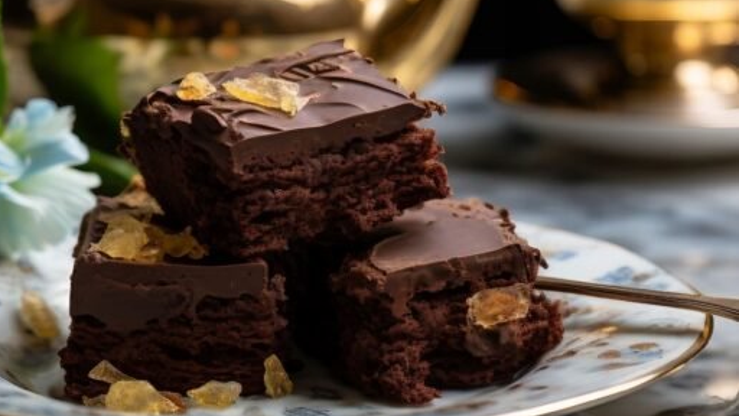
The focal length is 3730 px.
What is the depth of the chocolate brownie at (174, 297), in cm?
82.3
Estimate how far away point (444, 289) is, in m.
0.823
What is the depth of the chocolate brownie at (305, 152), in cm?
83.6
